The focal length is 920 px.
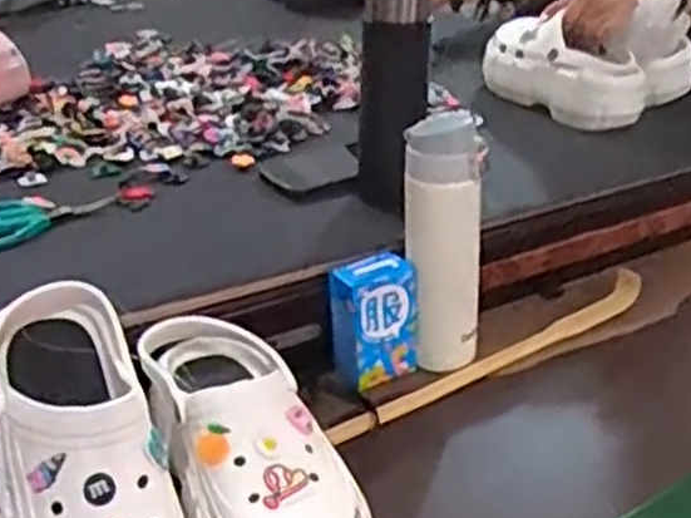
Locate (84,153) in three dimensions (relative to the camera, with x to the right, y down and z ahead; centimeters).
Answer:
(-28.0, -11.3, 98.0)

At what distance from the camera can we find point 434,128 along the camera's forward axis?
0.753 meters

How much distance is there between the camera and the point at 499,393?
2.656 ft

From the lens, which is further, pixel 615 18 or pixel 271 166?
pixel 615 18

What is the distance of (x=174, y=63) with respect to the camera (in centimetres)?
122.7

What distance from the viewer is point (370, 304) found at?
787 mm

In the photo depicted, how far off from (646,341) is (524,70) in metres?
0.390

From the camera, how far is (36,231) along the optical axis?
827 mm

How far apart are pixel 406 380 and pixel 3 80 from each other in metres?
0.607

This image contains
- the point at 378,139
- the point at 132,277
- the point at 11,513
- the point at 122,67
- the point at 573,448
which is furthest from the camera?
the point at 122,67

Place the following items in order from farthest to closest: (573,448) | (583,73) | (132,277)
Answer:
(583,73)
(132,277)
(573,448)

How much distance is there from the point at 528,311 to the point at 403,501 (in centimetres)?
32.7

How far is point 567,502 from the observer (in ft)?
2.254

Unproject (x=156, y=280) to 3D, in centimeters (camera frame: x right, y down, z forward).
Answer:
(-17.1, 1.9, 82.5)

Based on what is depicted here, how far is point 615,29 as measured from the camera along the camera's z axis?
3.566 feet

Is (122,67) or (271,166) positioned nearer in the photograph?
(271,166)

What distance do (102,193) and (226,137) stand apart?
0.176 m

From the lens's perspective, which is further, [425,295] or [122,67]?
[122,67]

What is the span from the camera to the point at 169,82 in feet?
3.841

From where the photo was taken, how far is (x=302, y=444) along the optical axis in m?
0.614

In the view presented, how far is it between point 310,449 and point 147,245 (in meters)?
0.295

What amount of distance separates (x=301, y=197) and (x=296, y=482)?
38.4cm

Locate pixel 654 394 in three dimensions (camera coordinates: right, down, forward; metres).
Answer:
(0.276, 0.121, 0.830)
